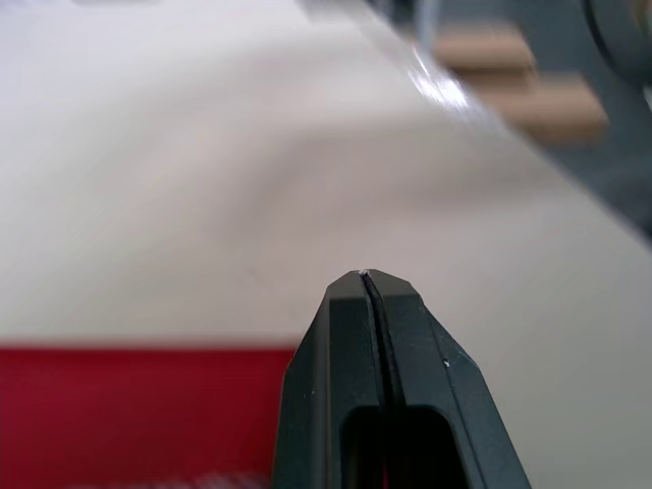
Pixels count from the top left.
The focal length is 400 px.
Input: Need depth of point (444, 331) from the camera. I need it in millimetres.
Output: About 70 mm from the camera.
Input: Tell me the distance between the camera and point (371, 64). I need it in millimetres.
Output: Its depth is about 220 mm.
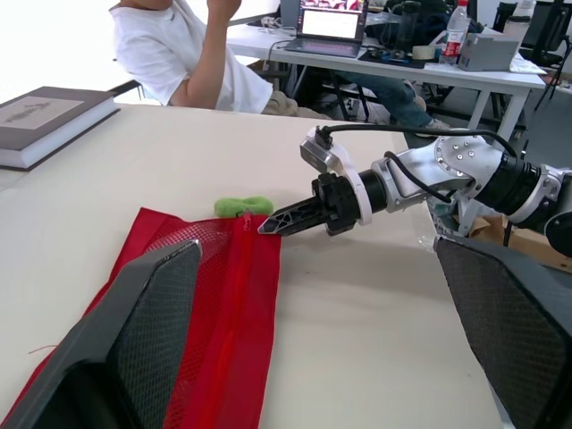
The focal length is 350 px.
Input: Need depth of point (180, 341) from the camera. I need it in millimetres.
Output: About 84 mm from the camera.
Input: Tell me the distance between the camera and point (368, 225). I need it in millimetres.
Output: Its depth is about 430 mm.
